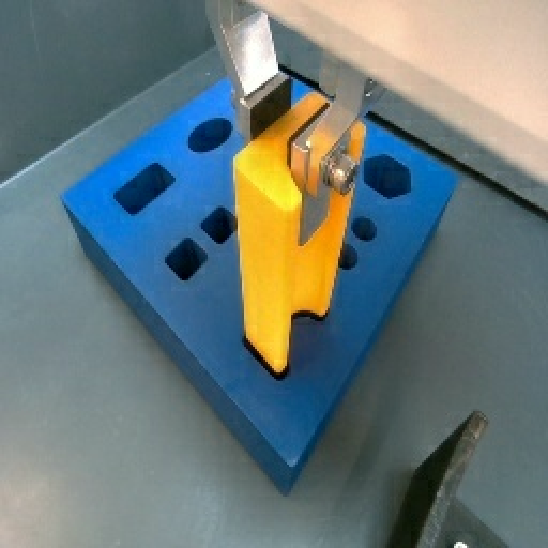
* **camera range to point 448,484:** 15 cm.
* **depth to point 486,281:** 29 cm.
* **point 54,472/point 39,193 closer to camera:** Point 54,472.
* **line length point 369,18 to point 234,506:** 20 cm.
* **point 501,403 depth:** 23 cm.
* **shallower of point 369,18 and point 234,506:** Point 369,18.
